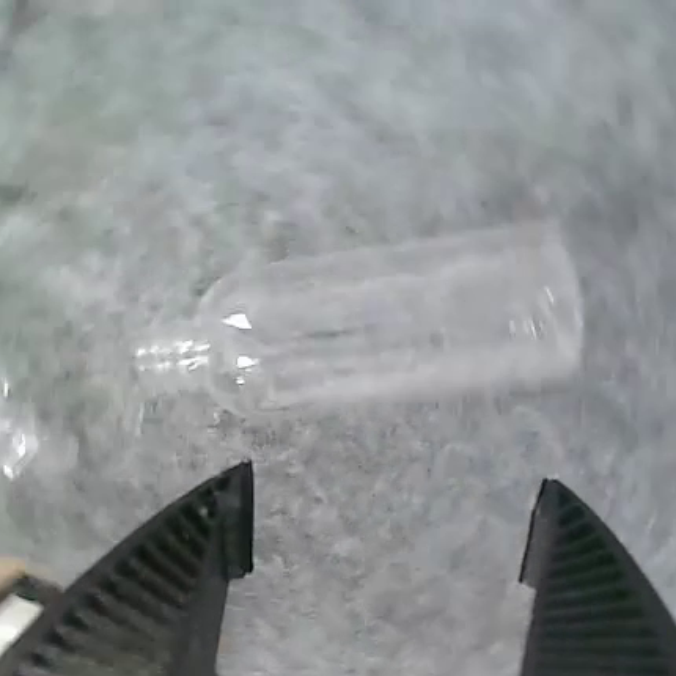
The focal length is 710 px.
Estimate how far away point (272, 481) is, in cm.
22.5
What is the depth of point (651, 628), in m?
0.09
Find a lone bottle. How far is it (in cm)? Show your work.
Location: (392, 329)
Edges: (134, 356), (581, 297)
Span in the image = √((581 − 134)² + (356 − 297)²) = 451 px
Actual span ≈ 13.6 cm
Distance = focal length × actual span ÷ span in the image = 710 × 13.6 ÷ 451 = 21.4 cm
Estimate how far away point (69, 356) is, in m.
0.21
